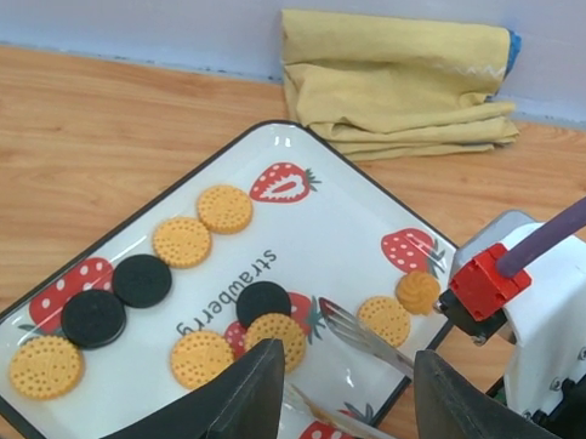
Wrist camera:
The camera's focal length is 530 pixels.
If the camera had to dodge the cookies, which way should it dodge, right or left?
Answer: right
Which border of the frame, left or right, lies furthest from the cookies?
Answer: right
